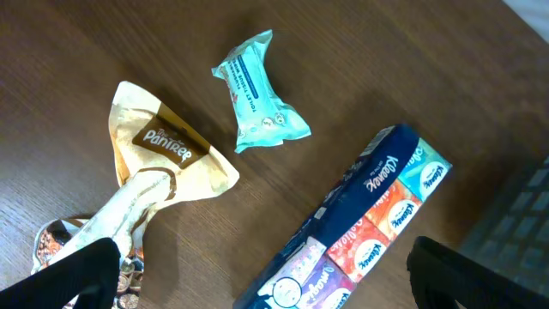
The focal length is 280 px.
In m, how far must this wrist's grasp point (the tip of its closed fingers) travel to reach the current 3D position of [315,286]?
0.188

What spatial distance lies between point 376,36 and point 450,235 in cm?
27.2

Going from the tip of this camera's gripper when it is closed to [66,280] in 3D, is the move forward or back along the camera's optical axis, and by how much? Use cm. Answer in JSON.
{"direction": "back", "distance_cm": 2.5}

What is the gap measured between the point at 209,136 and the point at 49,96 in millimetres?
177

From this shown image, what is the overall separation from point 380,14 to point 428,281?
1.220ft

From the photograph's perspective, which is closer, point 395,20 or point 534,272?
point 534,272

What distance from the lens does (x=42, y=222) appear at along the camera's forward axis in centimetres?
28.6

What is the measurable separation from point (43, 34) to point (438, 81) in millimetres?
479

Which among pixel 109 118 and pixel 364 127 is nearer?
pixel 109 118

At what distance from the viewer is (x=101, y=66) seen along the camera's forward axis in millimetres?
310

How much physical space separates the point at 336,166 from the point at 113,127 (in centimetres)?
25.1

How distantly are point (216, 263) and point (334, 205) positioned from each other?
0.145 metres

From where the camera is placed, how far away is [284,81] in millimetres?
338

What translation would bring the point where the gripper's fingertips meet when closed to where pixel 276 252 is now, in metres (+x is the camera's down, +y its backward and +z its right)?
(0.077, -0.222, 0.003)

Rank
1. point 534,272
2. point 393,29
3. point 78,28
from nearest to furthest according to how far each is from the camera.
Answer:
point 534,272 → point 78,28 → point 393,29

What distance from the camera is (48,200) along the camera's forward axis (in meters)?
0.289

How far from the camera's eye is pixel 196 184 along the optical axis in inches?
11.04

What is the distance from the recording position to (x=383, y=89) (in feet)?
1.165

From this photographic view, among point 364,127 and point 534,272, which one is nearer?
point 534,272

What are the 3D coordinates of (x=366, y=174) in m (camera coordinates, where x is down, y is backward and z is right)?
(0.020, -0.284, 0.093)

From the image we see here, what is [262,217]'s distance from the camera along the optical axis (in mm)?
319

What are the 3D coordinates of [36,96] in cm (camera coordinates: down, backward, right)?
(-6.3, -29.7, -25.8)

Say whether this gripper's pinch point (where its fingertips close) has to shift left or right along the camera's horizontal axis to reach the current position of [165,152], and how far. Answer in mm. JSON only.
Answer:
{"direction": "left", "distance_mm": 105}

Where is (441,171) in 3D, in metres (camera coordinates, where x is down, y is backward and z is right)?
(0.017, -0.293, 0.176)

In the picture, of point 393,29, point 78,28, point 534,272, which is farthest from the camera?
point 393,29

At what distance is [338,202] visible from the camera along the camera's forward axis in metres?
0.278

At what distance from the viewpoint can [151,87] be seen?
315 mm
